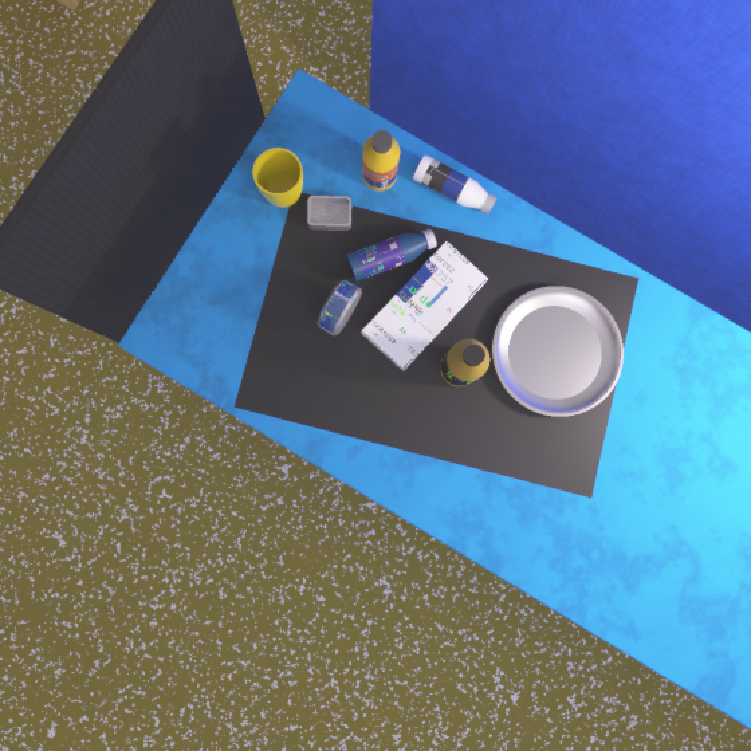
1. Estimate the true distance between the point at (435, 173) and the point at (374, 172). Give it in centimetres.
10.2 cm
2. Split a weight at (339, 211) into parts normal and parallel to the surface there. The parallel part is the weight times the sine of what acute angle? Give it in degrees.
0°
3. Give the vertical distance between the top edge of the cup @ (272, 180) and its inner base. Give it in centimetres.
7.3 cm
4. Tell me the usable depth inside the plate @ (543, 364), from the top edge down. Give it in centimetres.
1.7 cm
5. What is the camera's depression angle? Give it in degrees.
84°
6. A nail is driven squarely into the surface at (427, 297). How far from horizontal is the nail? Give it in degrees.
90°
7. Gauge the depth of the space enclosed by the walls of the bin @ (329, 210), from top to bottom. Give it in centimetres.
2.0 cm
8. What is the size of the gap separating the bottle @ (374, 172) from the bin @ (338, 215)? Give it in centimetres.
4.1 cm
